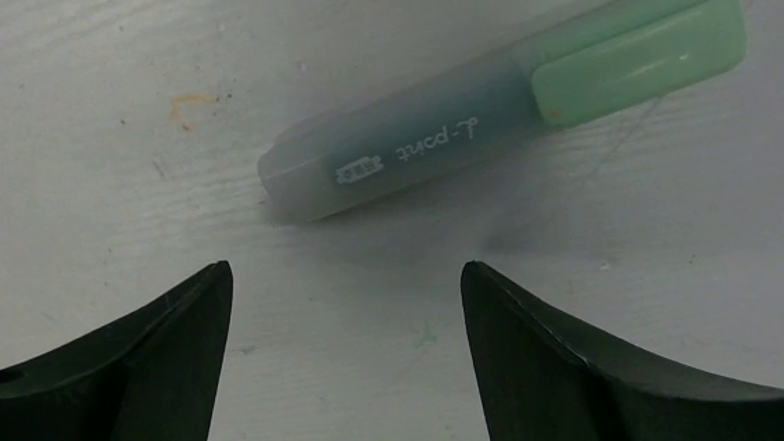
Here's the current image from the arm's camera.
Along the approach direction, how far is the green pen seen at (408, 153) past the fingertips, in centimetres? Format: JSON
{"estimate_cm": 1.2}
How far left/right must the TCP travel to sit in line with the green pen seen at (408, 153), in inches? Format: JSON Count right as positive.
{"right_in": 0.6}
